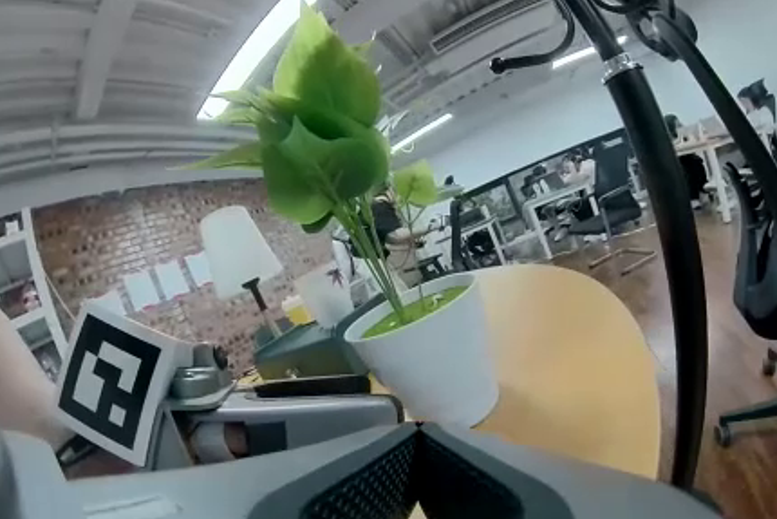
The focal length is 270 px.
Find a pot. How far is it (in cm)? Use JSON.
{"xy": [430, 353], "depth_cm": 15.2}
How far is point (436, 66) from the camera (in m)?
2.573
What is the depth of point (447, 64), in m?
2.601
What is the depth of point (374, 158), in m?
0.145
